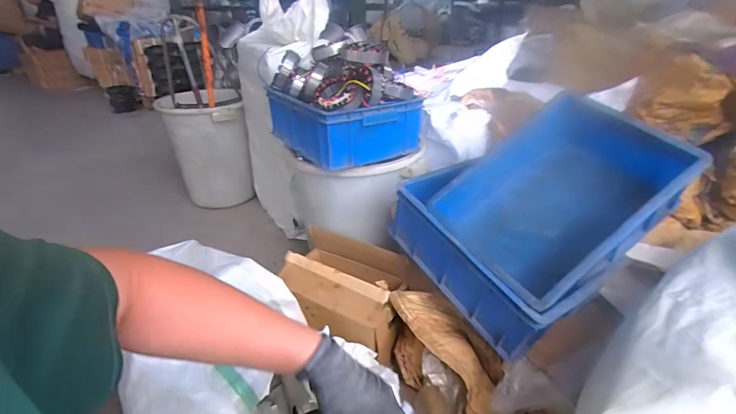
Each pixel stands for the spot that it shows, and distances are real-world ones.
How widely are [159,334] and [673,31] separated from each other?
1818 mm

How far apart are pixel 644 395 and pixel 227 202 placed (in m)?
1.82

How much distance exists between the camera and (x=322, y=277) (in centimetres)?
92.5

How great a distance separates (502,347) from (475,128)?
2.084 ft

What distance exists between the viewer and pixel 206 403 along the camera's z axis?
2.304ft

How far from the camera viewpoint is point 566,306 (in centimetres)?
63.2

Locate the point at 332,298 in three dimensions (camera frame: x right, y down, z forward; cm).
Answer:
(-8.5, 21.9, 90.0)

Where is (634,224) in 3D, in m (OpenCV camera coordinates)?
(0.440, 0.030, 0.621)

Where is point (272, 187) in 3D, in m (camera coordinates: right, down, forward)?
(-0.431, -0.089, 1.696)

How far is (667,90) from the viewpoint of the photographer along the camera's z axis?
1.27 metres

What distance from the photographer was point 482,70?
1322mm

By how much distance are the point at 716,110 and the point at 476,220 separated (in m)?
1.11

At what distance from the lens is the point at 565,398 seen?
2.017 feet

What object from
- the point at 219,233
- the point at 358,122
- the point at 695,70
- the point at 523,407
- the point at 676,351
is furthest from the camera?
the point at 219,233

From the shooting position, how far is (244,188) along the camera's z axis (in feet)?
5.99

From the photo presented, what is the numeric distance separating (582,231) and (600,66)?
1.15 m

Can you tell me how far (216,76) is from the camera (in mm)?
1663

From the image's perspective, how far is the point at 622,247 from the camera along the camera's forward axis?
707 mm

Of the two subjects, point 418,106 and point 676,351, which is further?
point 418,106

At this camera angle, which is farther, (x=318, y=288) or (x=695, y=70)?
(x=695, y=70)

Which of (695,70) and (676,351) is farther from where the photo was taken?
(695,70)

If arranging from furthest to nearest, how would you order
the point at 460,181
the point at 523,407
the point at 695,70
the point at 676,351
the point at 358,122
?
the point at 695,70, the point at 358,122, the point at 460,181, the point at 523,407, the point at 676,351

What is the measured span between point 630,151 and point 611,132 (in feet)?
0.16
